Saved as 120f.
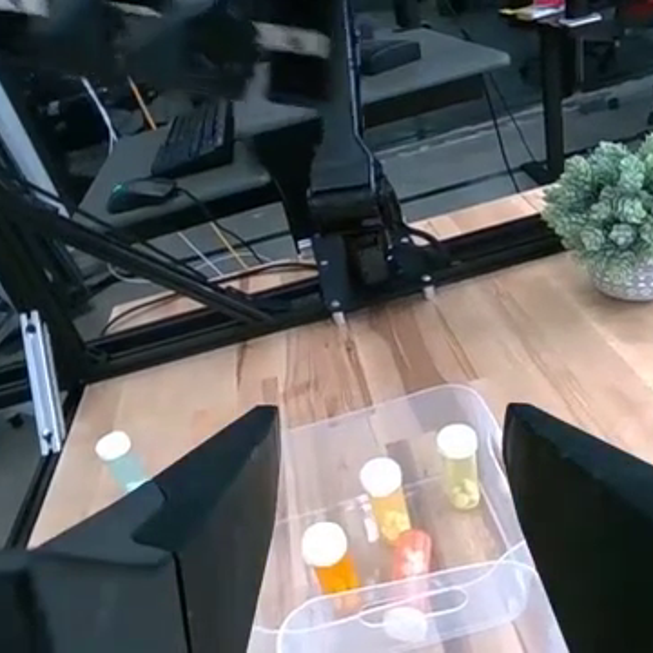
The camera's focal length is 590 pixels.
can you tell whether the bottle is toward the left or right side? Right.
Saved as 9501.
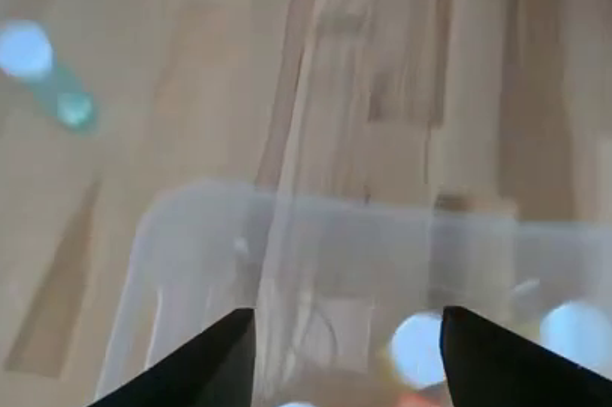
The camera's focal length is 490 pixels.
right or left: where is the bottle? Left.
